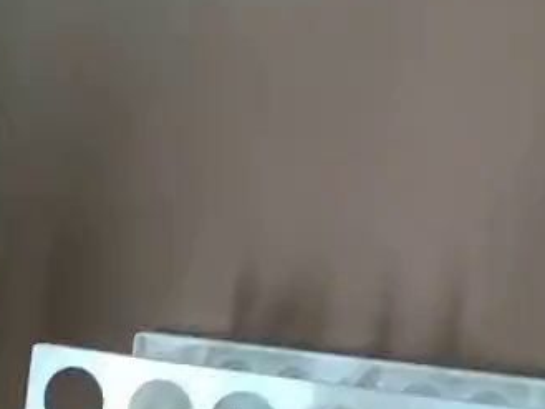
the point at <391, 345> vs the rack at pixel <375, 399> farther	the point at <391, 345>
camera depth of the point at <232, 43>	13 in
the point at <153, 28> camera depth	13 in
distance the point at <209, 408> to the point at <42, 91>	8 in
